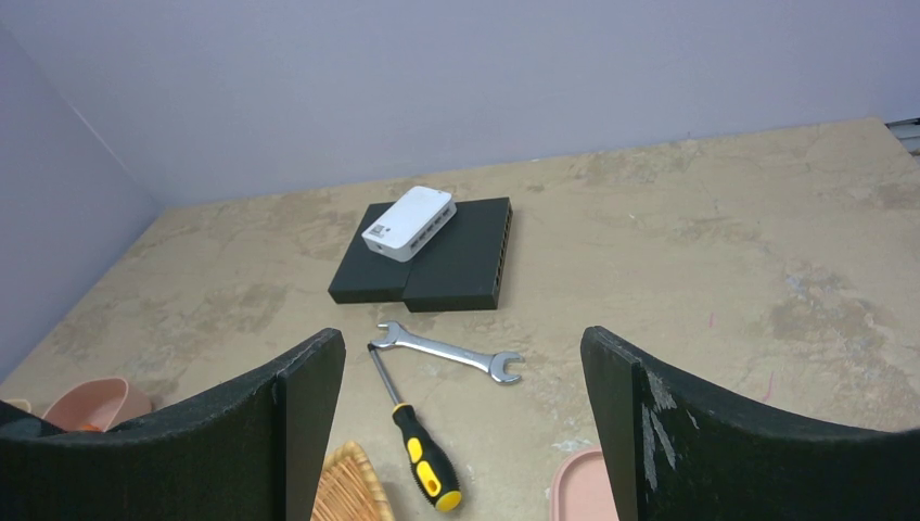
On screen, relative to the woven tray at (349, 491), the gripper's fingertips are higher.
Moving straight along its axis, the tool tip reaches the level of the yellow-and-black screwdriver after 2 in.
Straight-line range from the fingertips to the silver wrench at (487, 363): 12 in.
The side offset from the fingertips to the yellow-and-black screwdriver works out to 1 in left.
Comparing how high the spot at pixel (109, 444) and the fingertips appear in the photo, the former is lower.
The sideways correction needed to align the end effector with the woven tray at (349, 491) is 4 in left.
